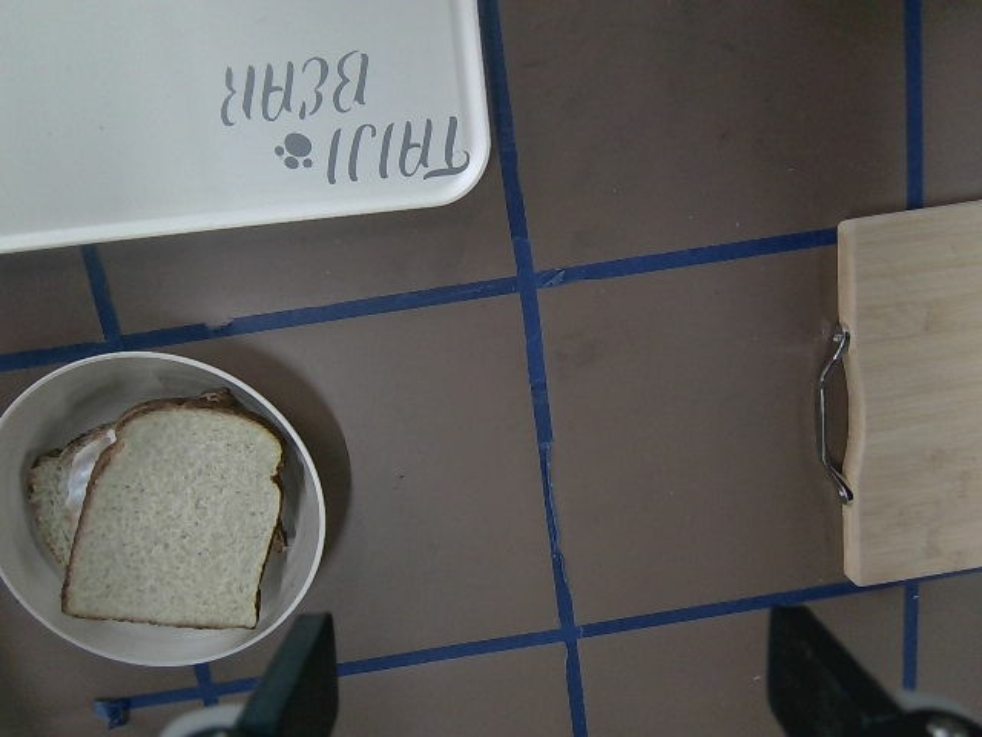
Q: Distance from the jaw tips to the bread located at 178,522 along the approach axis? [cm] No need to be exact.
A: about 25 cm
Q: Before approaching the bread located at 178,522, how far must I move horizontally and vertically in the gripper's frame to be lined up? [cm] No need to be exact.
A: left 20 cm, down 6 cm
